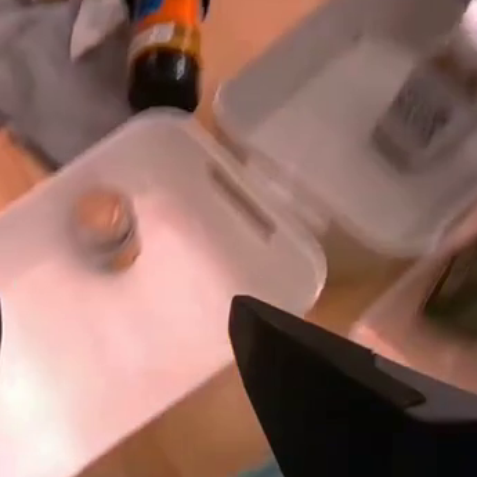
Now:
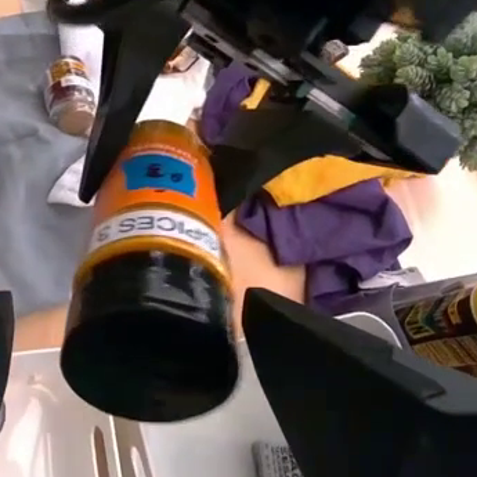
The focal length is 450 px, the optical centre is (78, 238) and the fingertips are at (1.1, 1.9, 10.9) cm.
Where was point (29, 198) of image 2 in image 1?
[56, 64]
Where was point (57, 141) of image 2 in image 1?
[51, 12]
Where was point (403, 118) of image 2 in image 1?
out of view
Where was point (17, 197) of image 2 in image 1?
[46, 68]
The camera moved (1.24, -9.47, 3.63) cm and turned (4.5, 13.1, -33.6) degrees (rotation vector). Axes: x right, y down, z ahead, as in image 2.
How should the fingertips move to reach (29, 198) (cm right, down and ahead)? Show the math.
Match in image 1: (56, 64)
Lens distortion: small
Without the rotation = (56, 64) rotated by (-4.5, -13.1, 33.6) degrees = (48, 87)
Shift in y = 87 − 198 = -111 px
Pixels from centre = 87 − 238 = -151 px
Depth = (focal length × move down − pixels from centre × move ahead) / shift = (450 × (-9.47) − (-151) × 3.63) / (-111) = (-4261.5 − (-548.13)) / (-111) = -3713.37 / (-111) = 33.5 cm
Right of the camera = (x − centre x) × depth / focal length = (29 − 78) × 33.5 / 450 = -3.6 cm
Down from the camera = (y − centre y) × depth / focal length = (198 − 238) × 33.5 / 450 = -3.0 cm
From the fingertips = (right, down, depth) − fingertips = (-3.6, -3.0, 33.5) − (1.1, 1.9, 10.9) = (-4.7, -4.9, 22.6) cm
Would the fingertips close on that exact spot? no
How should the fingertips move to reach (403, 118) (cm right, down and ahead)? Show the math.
Match in image 1: out of view, so can't triangulate
Depth ≈ 16.4 cm
Right of the camera ≈ 12.0 cm
Down from the camera ≈ -4.4 cm
From the fingertips = (right, down, depth) − fingertips = (12.0, -4.4, 16.4) − (1.1, 1.9, 10.9) = (10.9, -6.3, 5.5) cm
Would the fingertips close on that exact spot? no
